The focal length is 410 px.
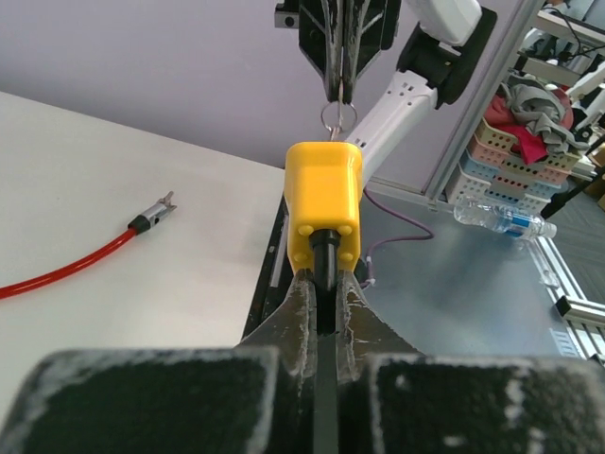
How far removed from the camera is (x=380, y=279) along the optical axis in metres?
0.638

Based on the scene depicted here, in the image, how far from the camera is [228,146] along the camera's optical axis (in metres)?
0.874

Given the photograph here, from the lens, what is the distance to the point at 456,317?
611mm

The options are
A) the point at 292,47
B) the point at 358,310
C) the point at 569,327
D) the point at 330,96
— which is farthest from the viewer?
the point at 292,47

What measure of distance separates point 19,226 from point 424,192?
0.716 metres

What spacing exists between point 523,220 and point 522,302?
0.200 m

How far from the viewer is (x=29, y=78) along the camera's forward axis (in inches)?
32.60

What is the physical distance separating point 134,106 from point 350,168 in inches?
32.16

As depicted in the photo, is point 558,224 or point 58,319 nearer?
point 58,319

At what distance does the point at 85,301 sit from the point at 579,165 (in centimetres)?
122.4

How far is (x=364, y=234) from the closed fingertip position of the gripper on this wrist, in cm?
58.2

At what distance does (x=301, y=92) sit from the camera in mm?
792

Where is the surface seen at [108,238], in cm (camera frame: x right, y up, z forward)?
(-26.5, -1.6, 57.8)

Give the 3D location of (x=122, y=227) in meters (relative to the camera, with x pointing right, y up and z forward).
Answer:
(-0.256, -0.001, 0.601)

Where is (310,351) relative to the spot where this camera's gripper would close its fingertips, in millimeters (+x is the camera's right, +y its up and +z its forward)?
(-8, -6, -72)

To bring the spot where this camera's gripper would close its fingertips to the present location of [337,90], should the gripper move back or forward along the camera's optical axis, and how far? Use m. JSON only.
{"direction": "forward", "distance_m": 0.048}

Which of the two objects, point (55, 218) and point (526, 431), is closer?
point (526, 431)

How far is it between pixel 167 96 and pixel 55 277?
0.451 meters

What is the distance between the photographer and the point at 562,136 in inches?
28.19

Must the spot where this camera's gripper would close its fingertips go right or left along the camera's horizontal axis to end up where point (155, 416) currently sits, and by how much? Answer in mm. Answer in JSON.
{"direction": "left", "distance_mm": 21}

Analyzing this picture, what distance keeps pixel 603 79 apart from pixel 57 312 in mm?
1318

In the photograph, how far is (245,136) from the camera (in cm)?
85.9

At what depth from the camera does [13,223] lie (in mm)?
562

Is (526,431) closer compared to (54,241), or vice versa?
(526,431)

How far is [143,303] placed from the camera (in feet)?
1.677

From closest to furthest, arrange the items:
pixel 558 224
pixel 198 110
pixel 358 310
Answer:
pixel 358 310, pixel 198 110, pixel 558 224

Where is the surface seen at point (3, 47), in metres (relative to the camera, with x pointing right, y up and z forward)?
(-0.554, 0.333, 0.797)
